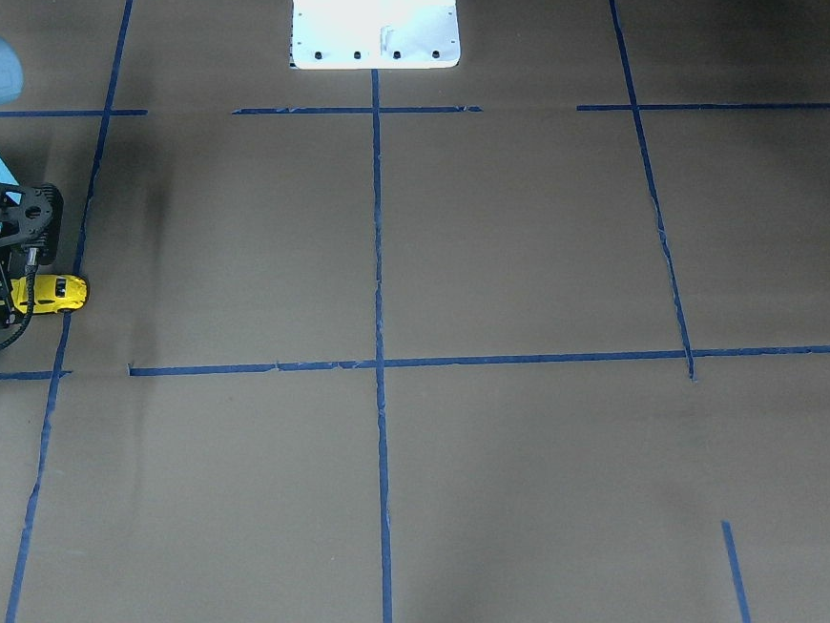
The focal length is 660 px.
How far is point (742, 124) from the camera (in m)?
1.02
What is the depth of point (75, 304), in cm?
83.8
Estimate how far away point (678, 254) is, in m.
0.92
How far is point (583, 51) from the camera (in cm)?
105.9
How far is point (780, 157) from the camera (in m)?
1.00
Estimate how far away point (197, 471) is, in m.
0.78
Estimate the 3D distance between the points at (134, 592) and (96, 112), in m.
0.66
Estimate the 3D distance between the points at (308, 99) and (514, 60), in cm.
33.3
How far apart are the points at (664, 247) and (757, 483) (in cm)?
32.5
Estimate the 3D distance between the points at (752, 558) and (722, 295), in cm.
33.1
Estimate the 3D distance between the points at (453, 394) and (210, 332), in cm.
32.0
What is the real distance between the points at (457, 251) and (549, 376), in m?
0.21
